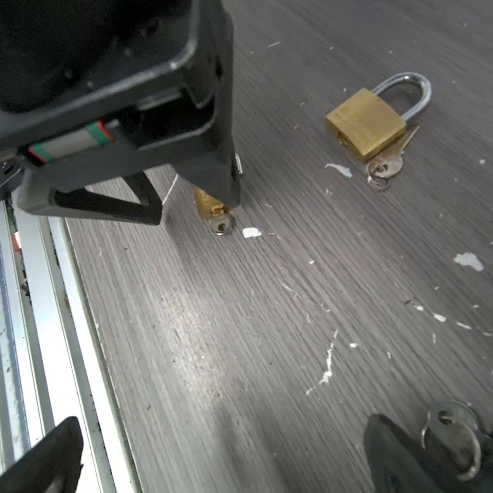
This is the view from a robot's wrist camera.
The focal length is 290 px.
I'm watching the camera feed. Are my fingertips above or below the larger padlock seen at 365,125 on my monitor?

below

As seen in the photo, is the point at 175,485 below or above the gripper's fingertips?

below

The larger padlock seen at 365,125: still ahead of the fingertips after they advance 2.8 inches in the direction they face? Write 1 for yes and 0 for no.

1

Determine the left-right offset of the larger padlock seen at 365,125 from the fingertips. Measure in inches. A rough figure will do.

right: 3

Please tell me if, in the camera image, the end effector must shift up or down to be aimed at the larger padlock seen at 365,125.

up

